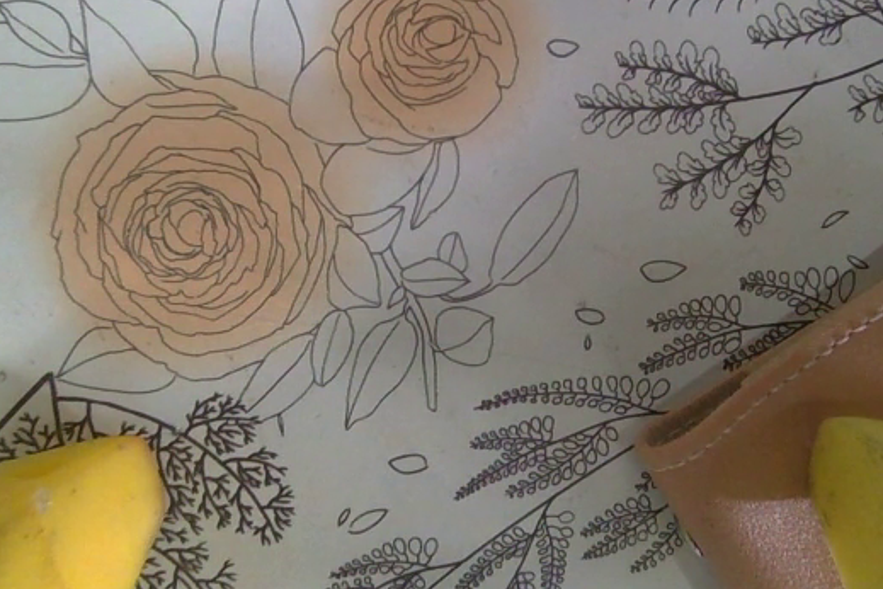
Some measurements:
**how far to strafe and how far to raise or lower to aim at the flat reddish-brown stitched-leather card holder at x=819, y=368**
4.9 cm to the right, 1.1 cm up.

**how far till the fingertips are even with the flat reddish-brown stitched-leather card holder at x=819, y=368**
0.7 cm.

